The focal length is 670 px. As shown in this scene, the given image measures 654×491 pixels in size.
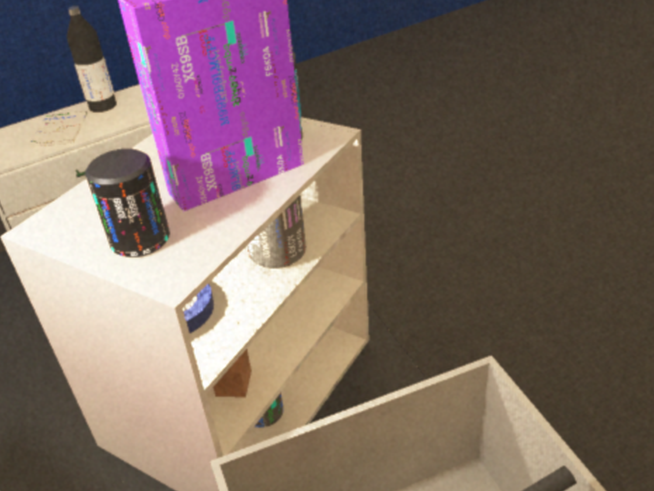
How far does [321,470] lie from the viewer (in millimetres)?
902

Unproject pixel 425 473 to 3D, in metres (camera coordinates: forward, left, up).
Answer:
(1.012, -0.148, -0.344)

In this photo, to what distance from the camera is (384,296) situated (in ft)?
7.60

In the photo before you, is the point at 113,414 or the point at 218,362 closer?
the point at 218,362

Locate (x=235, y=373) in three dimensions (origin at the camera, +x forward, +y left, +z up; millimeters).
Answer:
(940, 129, -181)

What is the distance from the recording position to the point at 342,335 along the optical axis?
1258 millimetres

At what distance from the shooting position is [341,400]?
115.2cm

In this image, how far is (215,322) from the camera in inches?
35.15

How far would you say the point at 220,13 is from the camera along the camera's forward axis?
743 mm

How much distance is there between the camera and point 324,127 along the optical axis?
1.00 metres

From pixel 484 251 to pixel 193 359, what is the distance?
1859 millimetres

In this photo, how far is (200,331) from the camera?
2.894 ft

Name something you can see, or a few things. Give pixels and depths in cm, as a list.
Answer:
- can [128, 201]: 73.0 cm
- box [217, 79]: 78.2 cm

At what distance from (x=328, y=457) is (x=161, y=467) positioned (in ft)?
0.94

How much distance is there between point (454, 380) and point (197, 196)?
1.379 ft

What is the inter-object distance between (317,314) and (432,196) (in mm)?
1758
